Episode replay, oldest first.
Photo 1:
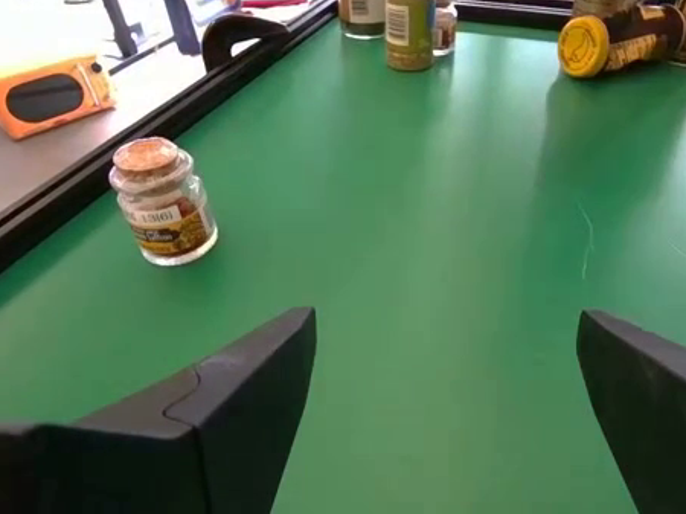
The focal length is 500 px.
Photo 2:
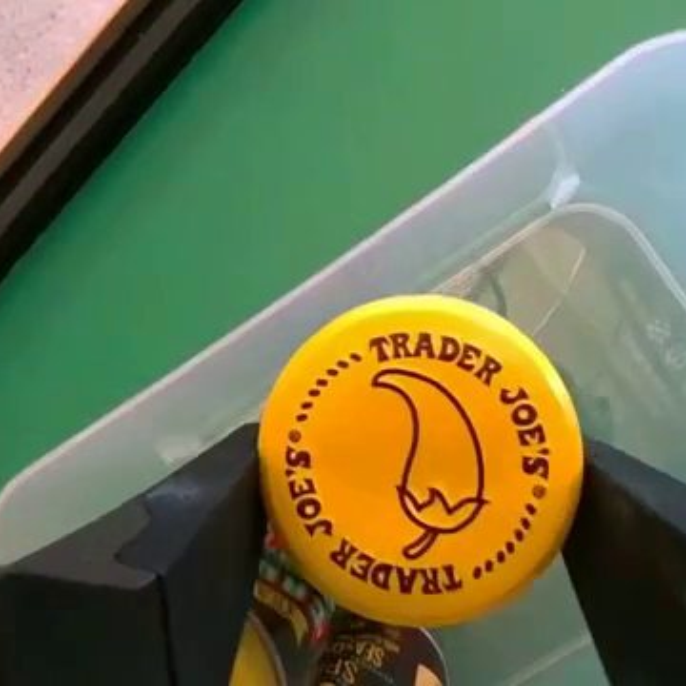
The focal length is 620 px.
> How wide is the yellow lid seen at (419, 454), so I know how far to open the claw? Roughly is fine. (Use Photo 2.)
0.05 m.
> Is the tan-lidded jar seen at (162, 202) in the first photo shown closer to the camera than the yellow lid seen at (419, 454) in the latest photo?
No.
